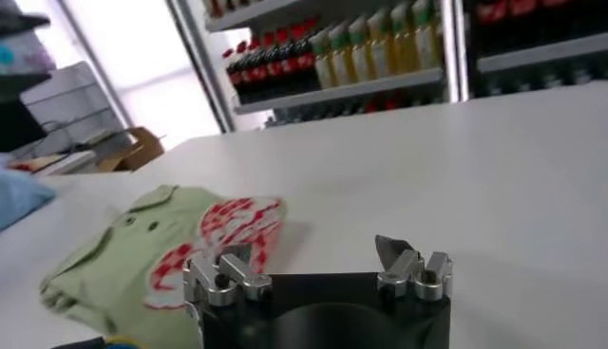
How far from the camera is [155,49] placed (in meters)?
2.343

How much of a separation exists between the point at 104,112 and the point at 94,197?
2.718 metres

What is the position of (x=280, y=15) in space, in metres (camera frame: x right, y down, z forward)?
(-0.123, -0.748, 1.441)

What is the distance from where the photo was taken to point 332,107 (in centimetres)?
148.7

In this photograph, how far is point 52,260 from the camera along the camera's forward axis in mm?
489

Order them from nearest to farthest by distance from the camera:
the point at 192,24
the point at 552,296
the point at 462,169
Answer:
the point at 552,296 → the point at 462,169 → the point at 192,24

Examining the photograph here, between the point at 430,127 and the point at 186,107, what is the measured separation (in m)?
2.397

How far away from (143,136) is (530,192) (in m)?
3.037

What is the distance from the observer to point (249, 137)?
2.353ft

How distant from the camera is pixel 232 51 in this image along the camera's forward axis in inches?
54.02

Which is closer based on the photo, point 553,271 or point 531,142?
point 553,271

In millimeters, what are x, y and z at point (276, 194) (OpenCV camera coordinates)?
(-43, 24, 449)

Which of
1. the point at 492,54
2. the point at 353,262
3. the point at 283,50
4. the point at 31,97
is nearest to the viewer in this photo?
the point at 353,262

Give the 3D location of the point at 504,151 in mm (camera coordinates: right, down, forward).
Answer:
(235, -32, 372)

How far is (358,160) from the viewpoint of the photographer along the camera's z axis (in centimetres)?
46.1

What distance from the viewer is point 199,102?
2.442m

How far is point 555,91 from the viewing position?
18.10 inches

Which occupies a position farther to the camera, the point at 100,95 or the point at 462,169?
the point at 100,95

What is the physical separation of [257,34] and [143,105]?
5.372 ft

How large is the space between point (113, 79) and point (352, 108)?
7.733 feet

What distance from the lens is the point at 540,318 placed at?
20.1cm

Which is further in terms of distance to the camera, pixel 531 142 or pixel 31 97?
pixel 31 97

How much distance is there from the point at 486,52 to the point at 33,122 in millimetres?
1752
